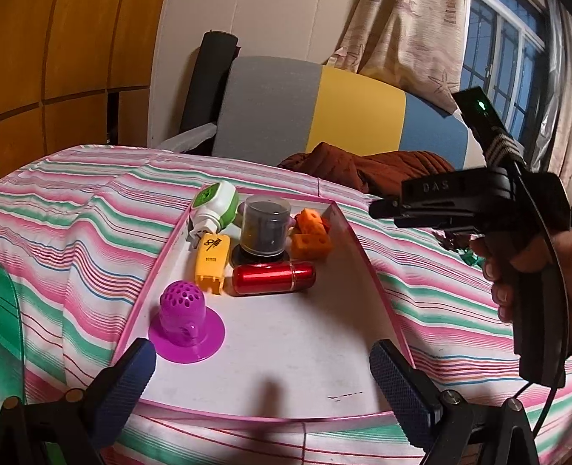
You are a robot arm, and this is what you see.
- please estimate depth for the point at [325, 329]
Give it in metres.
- Roughly 0.202 m.
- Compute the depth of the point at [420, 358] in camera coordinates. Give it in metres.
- The camera is 0.193 m from the point at [420, 358].
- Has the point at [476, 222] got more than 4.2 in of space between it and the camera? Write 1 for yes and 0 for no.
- 1
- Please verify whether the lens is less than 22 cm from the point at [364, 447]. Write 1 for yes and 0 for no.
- 1
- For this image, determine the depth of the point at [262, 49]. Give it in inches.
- Estimated at 41.9 in.
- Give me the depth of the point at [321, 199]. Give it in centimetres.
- It's about 37.1 cm away.
